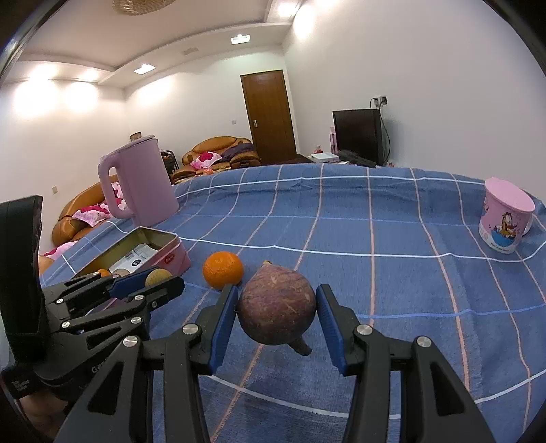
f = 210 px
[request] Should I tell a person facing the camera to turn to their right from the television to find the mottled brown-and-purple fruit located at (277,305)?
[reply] Yes.
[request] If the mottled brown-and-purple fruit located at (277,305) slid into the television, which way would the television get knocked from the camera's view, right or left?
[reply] Right.
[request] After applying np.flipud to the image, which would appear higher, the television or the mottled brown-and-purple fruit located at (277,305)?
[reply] The mottled brown-and-purple fruit.
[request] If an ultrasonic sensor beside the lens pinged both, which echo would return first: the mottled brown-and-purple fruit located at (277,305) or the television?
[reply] The mottled brown-and-purple fruit.
